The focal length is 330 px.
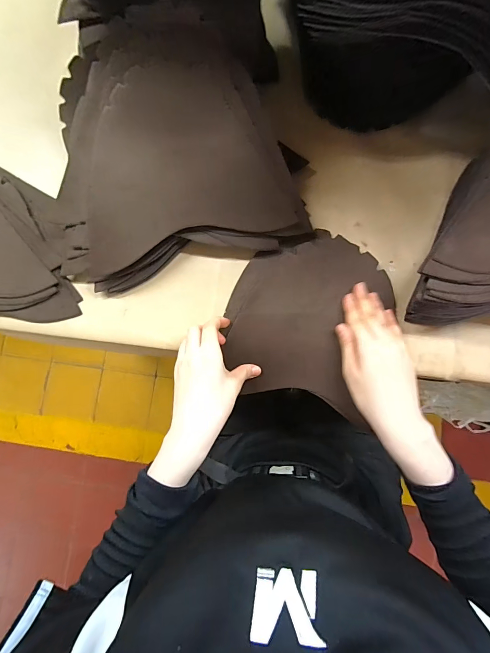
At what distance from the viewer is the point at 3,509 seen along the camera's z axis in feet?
3.795

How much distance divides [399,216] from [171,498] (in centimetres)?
43.0

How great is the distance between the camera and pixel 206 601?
21.2 centimetres

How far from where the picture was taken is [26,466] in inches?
47.71

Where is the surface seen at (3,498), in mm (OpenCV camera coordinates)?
(-860, 612, 1170)

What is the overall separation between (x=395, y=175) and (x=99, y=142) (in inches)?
14.83

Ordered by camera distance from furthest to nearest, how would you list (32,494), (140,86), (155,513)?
(32,494) > (140,86) > (155,513)

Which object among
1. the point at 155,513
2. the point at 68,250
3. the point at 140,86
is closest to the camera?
the point at 155,513

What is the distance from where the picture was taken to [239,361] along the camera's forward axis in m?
0.413

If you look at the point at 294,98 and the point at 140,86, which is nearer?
the point at 140,86

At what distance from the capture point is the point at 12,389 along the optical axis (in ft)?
4.029

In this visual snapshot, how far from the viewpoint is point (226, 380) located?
0.358m

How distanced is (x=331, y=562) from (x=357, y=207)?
1.275ft

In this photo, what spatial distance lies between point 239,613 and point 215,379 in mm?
190

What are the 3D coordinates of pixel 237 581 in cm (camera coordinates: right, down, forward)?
(-0.5, 17.0, 22.2)

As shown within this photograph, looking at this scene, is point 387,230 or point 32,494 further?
point 32,494

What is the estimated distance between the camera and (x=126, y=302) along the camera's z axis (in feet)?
1.436

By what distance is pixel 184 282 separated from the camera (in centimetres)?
43.9

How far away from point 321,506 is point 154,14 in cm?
55.7

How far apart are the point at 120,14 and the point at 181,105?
0.378ft

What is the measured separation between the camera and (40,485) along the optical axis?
3.908 ft

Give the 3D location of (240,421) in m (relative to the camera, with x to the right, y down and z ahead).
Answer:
(-0.008, 0.153, 0.537)
